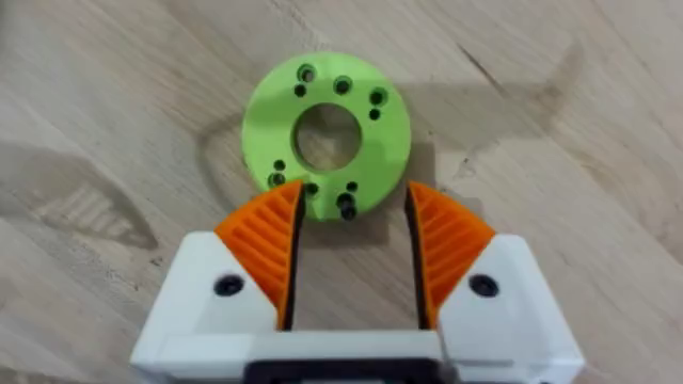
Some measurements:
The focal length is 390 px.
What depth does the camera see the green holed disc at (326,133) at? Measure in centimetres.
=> 22.2 cm.
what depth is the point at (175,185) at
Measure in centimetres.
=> 22.5 cm.
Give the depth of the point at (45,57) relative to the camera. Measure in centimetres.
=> 21.5 cm.
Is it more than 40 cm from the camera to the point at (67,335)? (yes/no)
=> No.
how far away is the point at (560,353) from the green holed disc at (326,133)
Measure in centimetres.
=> 15.9 cm.
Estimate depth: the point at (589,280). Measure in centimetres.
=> 23.8 cm.
